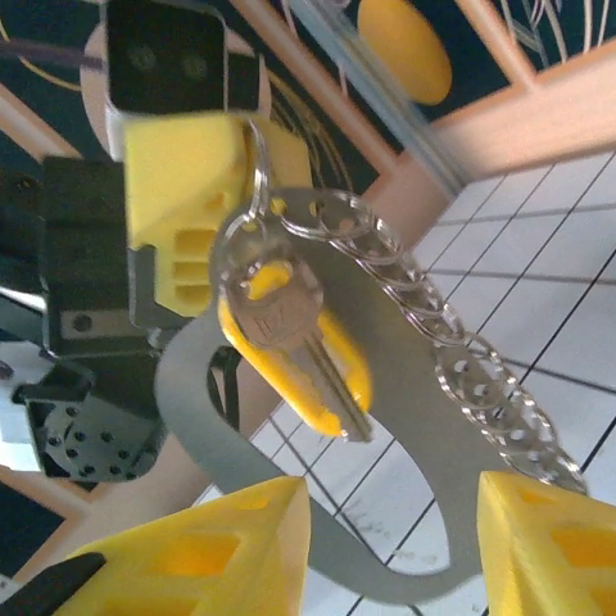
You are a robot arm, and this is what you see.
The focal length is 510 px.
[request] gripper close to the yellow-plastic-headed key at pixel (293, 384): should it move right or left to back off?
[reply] right
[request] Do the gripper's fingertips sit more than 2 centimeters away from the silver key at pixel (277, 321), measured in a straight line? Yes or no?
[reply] yes
